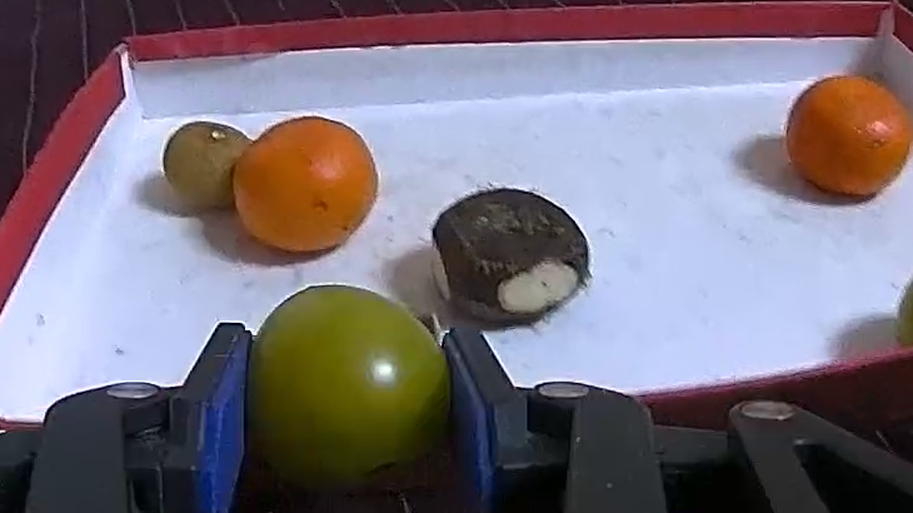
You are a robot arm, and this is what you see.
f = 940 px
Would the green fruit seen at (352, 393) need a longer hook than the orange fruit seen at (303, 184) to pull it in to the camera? no
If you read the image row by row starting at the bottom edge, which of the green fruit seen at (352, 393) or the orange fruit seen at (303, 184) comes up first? the green fruit
